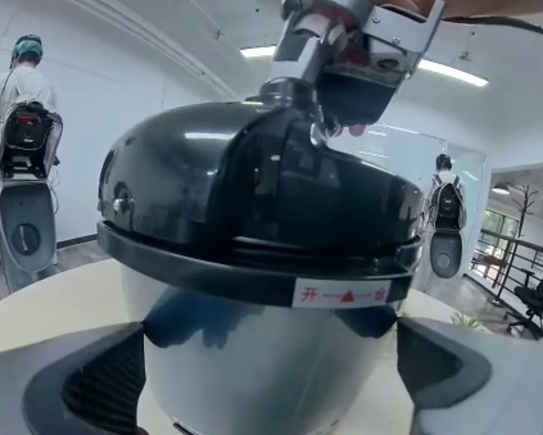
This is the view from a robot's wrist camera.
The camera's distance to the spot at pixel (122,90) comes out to 2.11 m.
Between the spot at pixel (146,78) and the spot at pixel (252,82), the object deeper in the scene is the spot at pixel (252,82).
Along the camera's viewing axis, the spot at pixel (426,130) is 2.79 m out.
